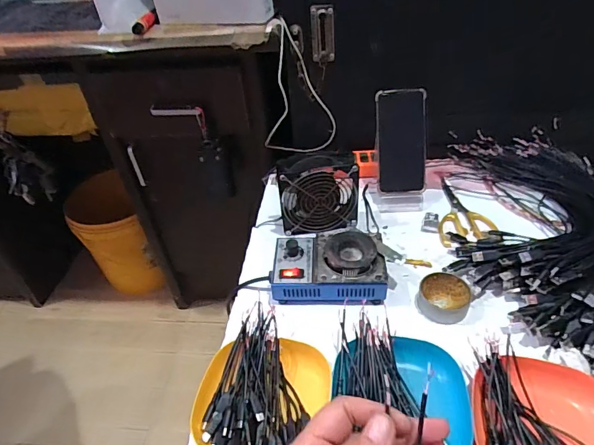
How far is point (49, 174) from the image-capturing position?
0.97 m

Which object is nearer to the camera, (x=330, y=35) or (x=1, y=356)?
(x=330, y=35)

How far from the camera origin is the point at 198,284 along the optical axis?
1.17 meters

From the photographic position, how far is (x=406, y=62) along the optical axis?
0.73 metres

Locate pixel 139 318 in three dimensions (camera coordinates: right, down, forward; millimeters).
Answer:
(-449, 273, 1192)

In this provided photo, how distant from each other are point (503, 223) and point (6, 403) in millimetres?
1188

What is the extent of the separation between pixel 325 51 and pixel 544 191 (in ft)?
1.40

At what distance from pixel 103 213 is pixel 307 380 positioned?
929 millimetres

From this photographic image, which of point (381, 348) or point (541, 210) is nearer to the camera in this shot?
point (381, 348)

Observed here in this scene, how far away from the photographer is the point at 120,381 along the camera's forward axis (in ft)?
3.39

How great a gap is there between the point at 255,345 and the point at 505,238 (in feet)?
1.29

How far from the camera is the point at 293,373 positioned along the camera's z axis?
489mm

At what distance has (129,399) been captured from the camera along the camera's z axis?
990 mm

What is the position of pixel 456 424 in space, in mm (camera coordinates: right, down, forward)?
(161, 203, 422)

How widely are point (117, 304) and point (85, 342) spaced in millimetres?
153

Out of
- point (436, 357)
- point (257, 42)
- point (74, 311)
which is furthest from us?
point (74, 311)

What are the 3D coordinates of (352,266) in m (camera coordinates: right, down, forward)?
(0.071, 0.057, 0.540)

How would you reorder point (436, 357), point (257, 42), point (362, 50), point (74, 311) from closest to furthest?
point (436, 357)
point (257, 42)
point (362, 50)
point (74, 311)

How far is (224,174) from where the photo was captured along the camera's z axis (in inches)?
33.76

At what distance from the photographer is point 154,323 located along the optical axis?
1163 mm

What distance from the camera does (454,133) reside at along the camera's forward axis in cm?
76.4

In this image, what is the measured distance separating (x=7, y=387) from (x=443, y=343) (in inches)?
43.48

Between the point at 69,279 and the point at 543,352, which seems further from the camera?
the point at 69,279
